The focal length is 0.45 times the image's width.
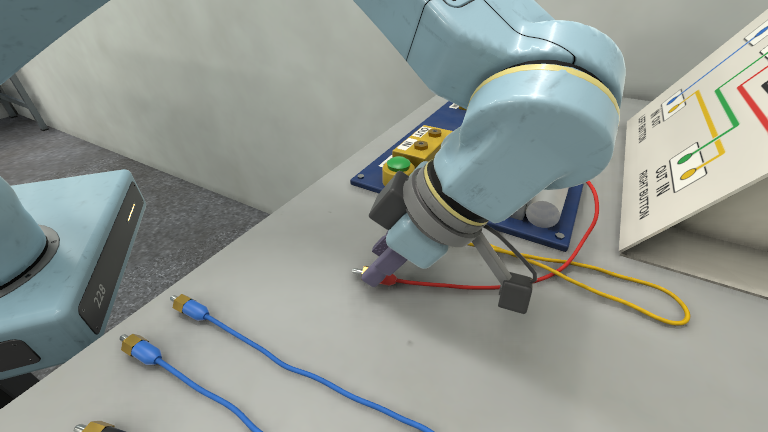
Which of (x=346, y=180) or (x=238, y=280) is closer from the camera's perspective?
(x=238, y=280)

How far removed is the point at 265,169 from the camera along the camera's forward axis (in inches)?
64.97

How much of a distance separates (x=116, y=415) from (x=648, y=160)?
64.1 centimetres

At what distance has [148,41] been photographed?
1587mm

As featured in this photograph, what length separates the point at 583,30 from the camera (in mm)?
190

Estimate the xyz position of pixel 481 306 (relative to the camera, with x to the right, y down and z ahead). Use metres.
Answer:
(0.092, 0.086, 0.336)

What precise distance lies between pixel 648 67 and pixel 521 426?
2.760 feet

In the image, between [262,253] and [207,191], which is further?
[207,191]

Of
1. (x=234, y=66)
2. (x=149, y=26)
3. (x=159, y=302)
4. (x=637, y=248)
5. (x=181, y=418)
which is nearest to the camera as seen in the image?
(x=181, y=418)

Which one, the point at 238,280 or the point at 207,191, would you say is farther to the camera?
the point at 207,191

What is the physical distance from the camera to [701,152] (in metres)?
0.393

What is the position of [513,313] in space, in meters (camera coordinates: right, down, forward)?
(0.120, 0.090, 0.329)

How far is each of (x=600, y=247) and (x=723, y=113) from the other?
0.216 metres

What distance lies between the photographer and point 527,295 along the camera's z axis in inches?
10.66

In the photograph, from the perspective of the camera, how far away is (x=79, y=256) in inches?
16.82

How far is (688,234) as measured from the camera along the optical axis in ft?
1.360

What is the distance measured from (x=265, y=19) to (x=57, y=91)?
6.907 feet

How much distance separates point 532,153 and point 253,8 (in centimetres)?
131.4

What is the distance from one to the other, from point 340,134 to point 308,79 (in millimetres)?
216

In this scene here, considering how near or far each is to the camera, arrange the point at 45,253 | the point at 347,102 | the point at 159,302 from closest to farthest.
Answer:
1. the point at 159,302
2. the point at 45,253
3. the point at 347,102

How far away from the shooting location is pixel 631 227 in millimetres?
401

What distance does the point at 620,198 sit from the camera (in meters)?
0.480

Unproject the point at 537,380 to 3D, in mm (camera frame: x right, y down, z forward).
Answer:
(120, 129, 278)
